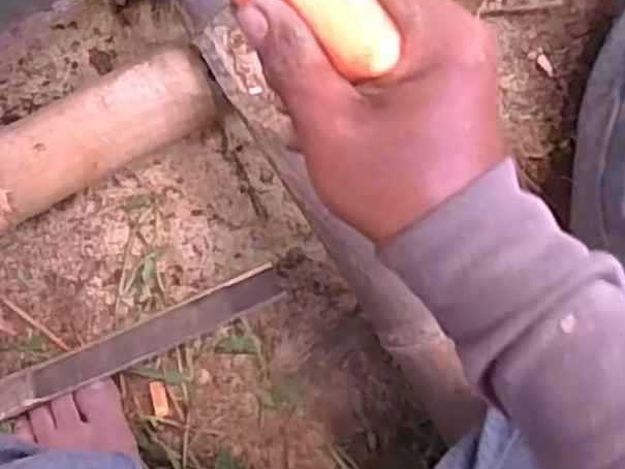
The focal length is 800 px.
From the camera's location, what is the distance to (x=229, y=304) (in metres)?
0.610

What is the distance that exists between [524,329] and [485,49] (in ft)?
0.322

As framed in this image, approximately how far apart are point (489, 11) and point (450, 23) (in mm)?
469

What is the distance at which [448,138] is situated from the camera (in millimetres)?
302

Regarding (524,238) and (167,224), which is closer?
(524,238)

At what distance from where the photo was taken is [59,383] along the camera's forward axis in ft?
1.884

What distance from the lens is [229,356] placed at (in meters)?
0.632

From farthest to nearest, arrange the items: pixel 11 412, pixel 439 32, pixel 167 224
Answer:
pixel 167 224
pixel 11 412
pixel 439 32

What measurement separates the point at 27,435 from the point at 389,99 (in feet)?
1.380

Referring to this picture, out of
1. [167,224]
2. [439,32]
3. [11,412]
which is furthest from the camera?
[167,224]

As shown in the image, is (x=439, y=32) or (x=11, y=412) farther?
(x=11, y=412)

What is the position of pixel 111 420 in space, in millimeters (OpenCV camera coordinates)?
(-152, 141, 583)

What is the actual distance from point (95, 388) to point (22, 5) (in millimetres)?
295

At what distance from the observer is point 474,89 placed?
0.300 m

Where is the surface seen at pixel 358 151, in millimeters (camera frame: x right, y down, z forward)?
(14, -30, 303)

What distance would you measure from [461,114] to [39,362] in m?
0.411

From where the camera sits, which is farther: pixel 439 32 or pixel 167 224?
pixel 167 224

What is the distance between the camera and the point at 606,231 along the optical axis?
1.930 ft

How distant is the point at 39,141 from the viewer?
552mm

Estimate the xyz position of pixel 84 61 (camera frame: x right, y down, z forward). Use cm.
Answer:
(-19.0, -14.5, 63.7)

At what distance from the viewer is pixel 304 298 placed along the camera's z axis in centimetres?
65.5

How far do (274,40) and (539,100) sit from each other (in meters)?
0.466

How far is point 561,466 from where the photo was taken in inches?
12.34
